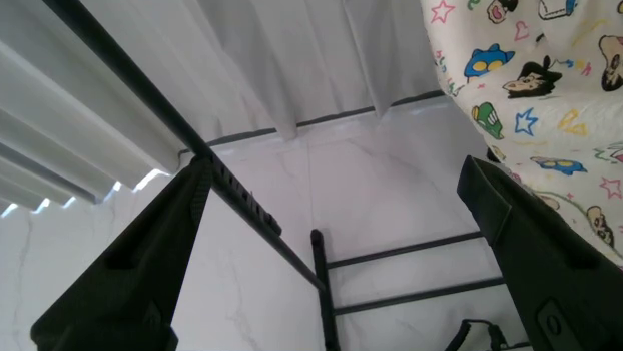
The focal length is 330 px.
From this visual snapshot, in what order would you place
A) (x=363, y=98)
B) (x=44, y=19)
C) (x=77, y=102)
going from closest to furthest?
(x=44, y=19), (x=77, y=102), (x=363, y=98)

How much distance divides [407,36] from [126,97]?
40.17 inches

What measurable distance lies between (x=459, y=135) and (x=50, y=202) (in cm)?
182.8

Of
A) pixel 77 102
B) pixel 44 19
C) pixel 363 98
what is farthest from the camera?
pixel 363 98

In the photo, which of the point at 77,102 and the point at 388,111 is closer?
the point at 77,102

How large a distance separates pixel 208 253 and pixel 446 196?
2.817 feet

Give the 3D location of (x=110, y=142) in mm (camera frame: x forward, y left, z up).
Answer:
(1247, 781, 126)

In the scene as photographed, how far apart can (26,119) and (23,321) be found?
2.557 ft

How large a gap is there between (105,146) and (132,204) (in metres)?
0.273

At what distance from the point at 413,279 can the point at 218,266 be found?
0.661m

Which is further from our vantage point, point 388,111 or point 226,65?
point 388,111

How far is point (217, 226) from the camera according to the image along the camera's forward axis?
123.5 cm

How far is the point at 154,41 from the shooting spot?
3.383 feet

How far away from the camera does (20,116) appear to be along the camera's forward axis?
103.5 centimetres

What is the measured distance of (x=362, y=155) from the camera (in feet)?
4.050

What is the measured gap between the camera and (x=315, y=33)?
106.7 centimetres

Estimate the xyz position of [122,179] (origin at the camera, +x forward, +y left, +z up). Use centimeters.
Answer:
(136.6, 80.3, -1.5)

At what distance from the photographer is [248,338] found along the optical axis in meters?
0.999

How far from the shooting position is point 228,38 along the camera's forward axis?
102.5 centimetres

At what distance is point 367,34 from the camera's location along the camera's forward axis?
104.7 cm

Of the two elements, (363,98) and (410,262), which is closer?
(410,262)

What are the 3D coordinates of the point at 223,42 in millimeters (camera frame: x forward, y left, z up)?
(1025, 278, 421)

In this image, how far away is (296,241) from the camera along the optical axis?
1.126m
